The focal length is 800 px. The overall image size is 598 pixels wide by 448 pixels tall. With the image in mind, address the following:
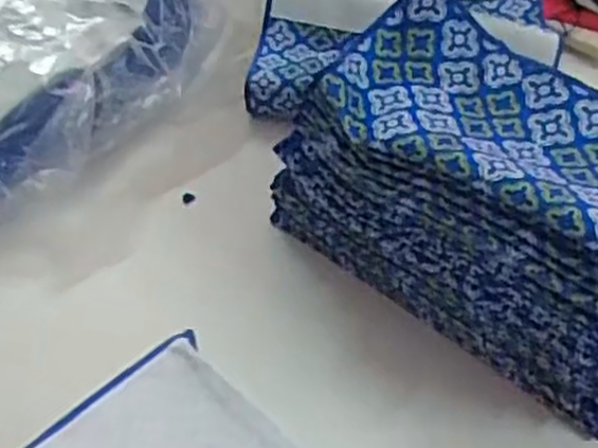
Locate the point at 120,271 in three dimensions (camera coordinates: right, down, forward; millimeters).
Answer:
(-149, 40, 667)

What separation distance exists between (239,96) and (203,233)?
0.197 m

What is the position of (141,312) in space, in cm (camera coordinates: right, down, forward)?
(-12.8, 7.2, 65.0)

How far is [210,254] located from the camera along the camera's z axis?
2.217 ft

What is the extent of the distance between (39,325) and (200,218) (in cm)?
15.8

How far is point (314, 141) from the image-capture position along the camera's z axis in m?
0.567

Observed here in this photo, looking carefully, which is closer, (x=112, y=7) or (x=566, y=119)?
(x=566, y=119)

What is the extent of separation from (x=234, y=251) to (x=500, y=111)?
247 mm

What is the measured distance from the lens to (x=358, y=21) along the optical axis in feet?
2.652

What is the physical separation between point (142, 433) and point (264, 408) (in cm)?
8.4

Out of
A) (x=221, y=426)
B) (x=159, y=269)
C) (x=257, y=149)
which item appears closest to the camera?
(x=221, y=426)

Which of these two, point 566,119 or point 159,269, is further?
point 159,269

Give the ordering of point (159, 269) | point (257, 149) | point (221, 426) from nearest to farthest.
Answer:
point (221, 426)
point (159, 269)
point (257, 149)

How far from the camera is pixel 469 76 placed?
1.936 ft

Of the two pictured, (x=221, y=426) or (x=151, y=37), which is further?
(x=151, y=37)

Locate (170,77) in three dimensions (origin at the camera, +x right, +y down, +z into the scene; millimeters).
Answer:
(-119, -135, 741)

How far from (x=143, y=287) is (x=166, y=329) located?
4.1 cm

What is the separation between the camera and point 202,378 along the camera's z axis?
0.574 meters

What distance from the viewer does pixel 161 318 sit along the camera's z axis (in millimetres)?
650

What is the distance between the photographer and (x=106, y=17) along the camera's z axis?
780 mm

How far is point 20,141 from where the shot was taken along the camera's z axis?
0.646 metres

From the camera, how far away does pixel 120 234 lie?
67.9cm

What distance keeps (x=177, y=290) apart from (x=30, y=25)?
12.25 inches
